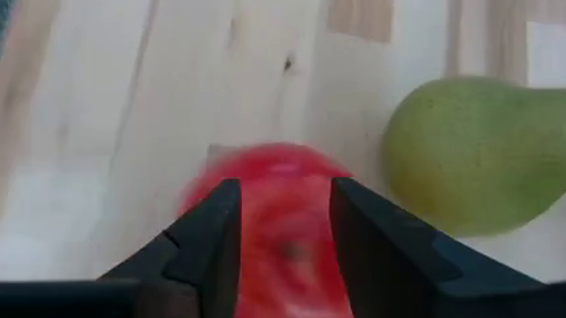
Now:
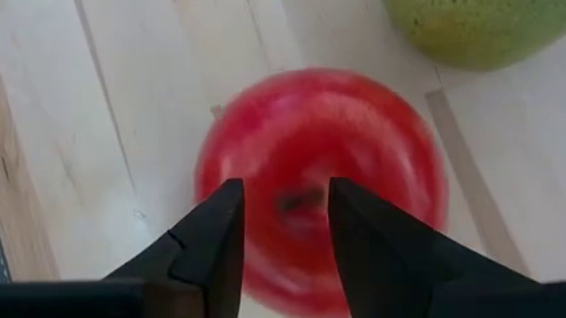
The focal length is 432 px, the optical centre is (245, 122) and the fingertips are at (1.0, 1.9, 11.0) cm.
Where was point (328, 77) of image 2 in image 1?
[327, 171]
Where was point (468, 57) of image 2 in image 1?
[432, 214]
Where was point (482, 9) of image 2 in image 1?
[456, 185]
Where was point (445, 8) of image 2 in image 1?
[430, 169]
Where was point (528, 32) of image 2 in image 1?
[479, 218]
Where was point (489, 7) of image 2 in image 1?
[462, 185]
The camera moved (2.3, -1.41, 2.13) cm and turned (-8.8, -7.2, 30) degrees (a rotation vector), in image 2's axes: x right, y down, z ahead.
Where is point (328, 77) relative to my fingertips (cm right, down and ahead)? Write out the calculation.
Match in image 1: (327, 171)
Lens distortion: small
Corrected for the turn = (327, 171) rotated by (8.8, 7.2, -30) degrees = (380, 44)
Shift in x = 380 - 328 = 52 px
Pixels from centre = 380 - 245 = 135 px
Depth = (focal length × move right - pixels from centre × move ahead) / shift = (432 × 2.3 - 135 × 2.13) / 52 = (993.6 - 287.55) / 52 = 706.05 / 52 = 13.6 cm
Right of the camera = (x - centre x) × depth / focal length = (328 - 245) × 13.6 / 432 = 2.6 cm
Down from the camera = (y - centre y) × depth / focal length = (77 - 122) × 13.6 / 432 = -1.4 cm
From the fingertips = (right, down, depth) - fingertips = (2.6, -1.4, 13.6) - (1.0, 1.9, 11.0) = (1.6, -3.3, 2.6) cm
Is that point where the fingertips would close? no
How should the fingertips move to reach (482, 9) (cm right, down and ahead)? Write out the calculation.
Match in image 1: (456, 185)
Lens distortion: small
Corrected for the turn = (456, 185) rotated by (8.8, 7.2, -30) degrees = (514, -15)
Shift in x = 514 - 482 = 32 px
Pixels from centre = 514 - 245 = 269 px
Depth = (focal length × move right - pixels from centre × move ahead) / shift = (432 × 2.3 - 269 × 2.13) / 32 = (993.6 - 572.97) / 32 = 420.63 / 32 = 13.1 cm
Right of the camera = (x - centre x) × depth / focal length = (482 - 245) × 13.1 / 432 = 7.2 cm
Down from the camera = (y - centre y) × depth / focal length = (9 - 122) × 13.1 / 432 = -3.4 cm
From the fingertips = (right, down, depth) - fingertips = (7.2, -3.4, 13.1) - (1.0, 1.9, 11.0) = (6.2, -5.3, 2.1) cm
Is that point where the fingertips would close? no
